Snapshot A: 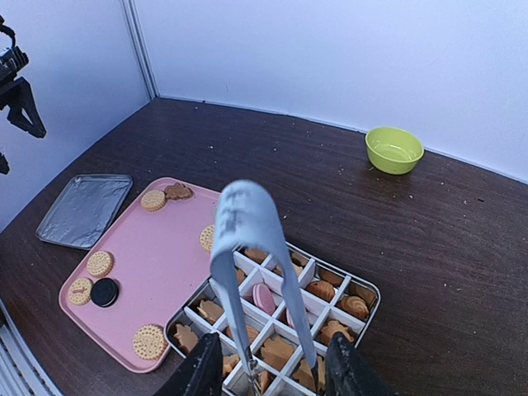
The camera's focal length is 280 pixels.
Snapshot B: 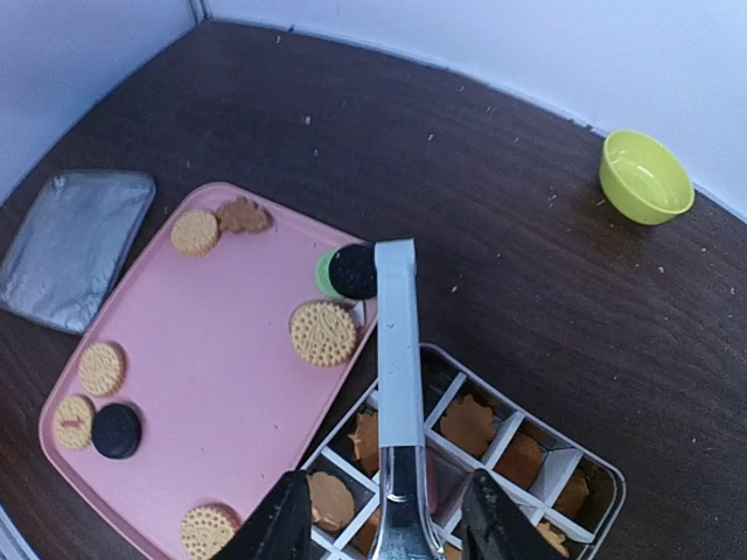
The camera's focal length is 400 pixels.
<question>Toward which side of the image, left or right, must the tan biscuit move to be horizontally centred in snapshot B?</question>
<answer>right</answer>
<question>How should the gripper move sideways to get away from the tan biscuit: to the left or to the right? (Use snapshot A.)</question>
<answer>right</answer>
